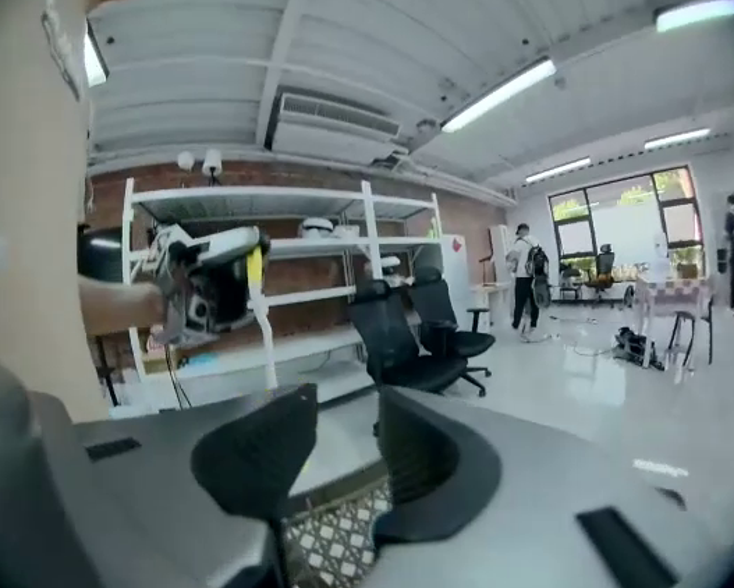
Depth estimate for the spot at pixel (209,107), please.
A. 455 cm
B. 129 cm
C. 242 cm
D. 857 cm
B.
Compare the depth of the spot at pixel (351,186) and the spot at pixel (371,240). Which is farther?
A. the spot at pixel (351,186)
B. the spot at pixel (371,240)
A.
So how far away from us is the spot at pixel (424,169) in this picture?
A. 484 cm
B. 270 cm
B.
